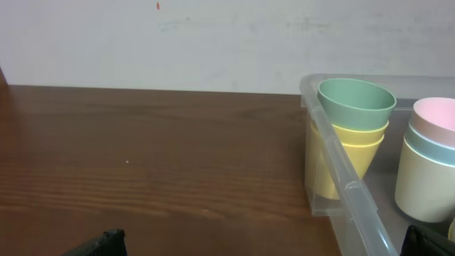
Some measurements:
> Which direction, left or right, aligns the end effector with the green cup seen at <344, 94>? Reply in plain English.
The answer is right.
> How far should the end effector advance along its axis to be level with the green cup seen at <344, 94>? No need to be exact. Reply in plain English.
I'd say 23 cm.
